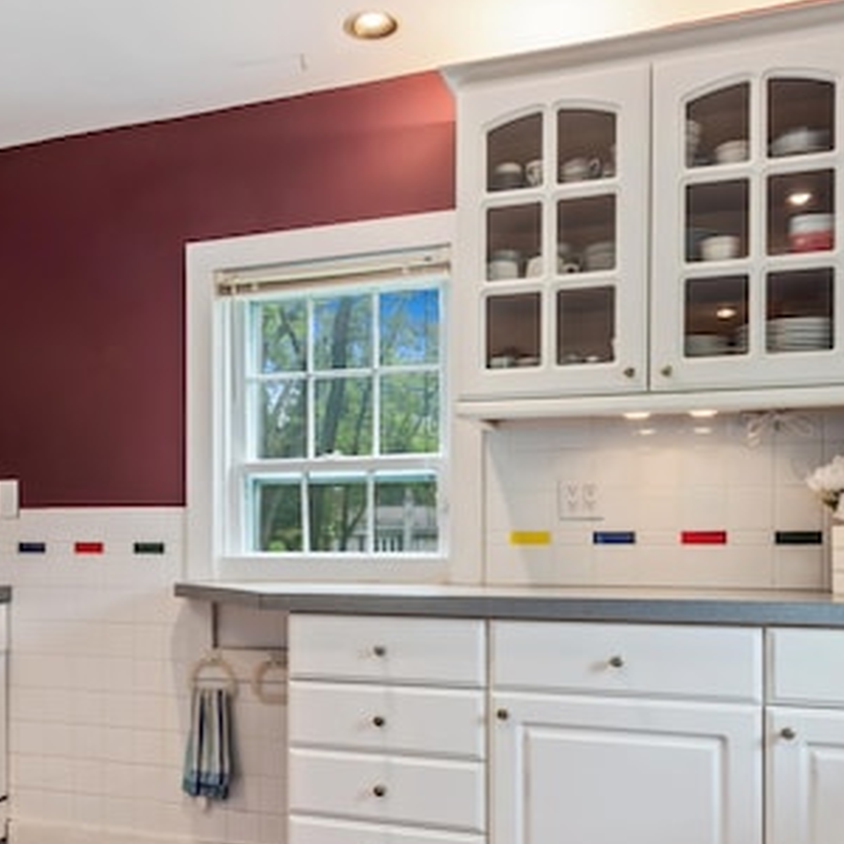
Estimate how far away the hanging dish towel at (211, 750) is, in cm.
296.1
